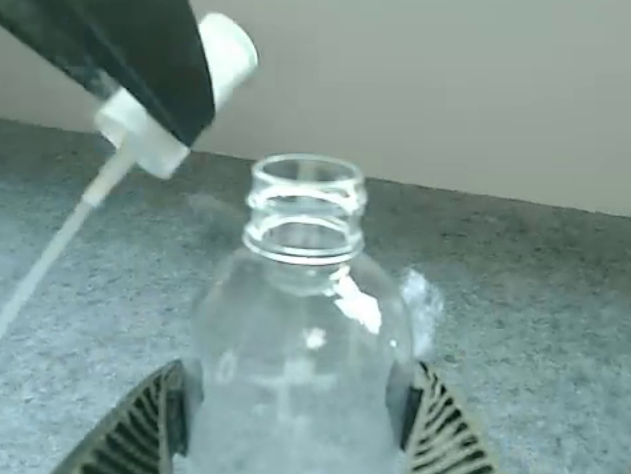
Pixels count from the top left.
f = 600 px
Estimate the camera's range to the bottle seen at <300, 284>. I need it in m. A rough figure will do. approx. 0.11 meters
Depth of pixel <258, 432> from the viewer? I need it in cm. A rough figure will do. approx. 11 centimeters
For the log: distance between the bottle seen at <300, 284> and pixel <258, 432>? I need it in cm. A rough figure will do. approx. 3 centimeters
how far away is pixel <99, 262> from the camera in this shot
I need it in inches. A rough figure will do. approx. 15 inches
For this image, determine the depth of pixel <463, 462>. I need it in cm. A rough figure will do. approx. 9 centimeters
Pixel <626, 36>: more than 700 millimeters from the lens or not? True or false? false
